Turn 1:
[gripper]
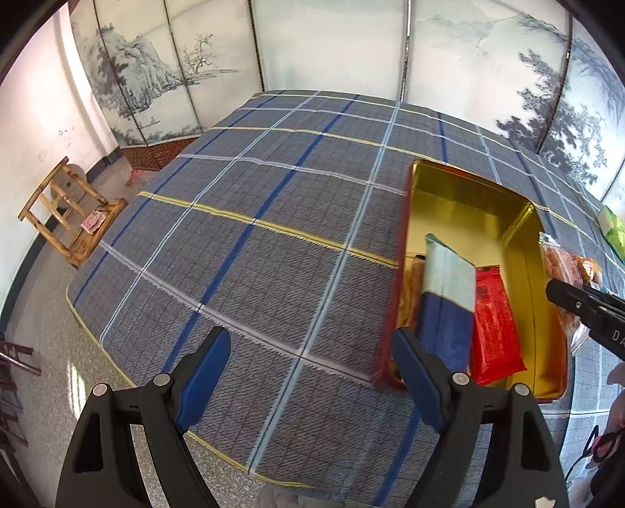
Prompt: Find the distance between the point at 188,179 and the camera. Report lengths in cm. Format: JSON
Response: {"estimate_cm": 32.4}

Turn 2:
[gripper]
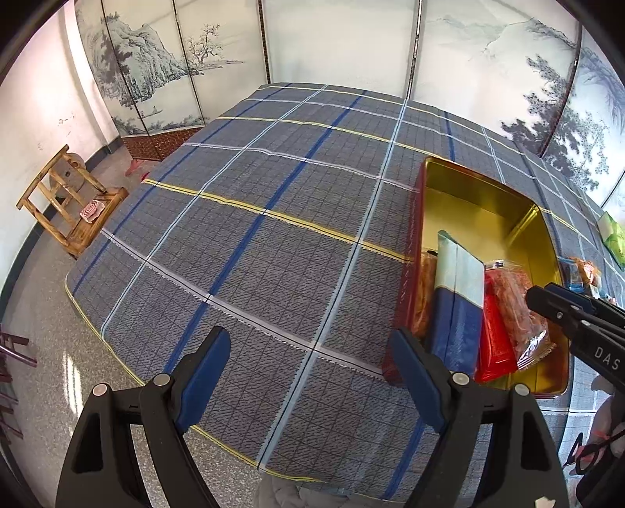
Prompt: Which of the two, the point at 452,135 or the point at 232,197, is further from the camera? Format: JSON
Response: {"estimate": "point at 452,135"}

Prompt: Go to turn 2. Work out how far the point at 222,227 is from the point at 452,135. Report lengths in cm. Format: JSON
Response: {"estimate_cm": 45.2}

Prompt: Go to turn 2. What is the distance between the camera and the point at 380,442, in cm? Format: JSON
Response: {"estimate_cm": 13.7}

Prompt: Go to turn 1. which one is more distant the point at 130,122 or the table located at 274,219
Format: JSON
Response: {"estimate": "point at 130,122"}

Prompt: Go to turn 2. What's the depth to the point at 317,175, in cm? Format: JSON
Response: {"estimate_cm": 28.6}

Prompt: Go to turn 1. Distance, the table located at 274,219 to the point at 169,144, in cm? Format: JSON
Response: {"estimate_cm": 141.4}

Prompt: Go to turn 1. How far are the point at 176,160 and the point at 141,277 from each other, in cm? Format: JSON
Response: {"estimate_cm": 25.5}

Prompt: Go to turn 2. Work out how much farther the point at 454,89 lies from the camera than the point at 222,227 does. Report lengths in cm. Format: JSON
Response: {"estimate_cm": 23.2}

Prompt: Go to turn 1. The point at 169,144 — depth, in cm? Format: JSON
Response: {"estimate_cm": 116.2}

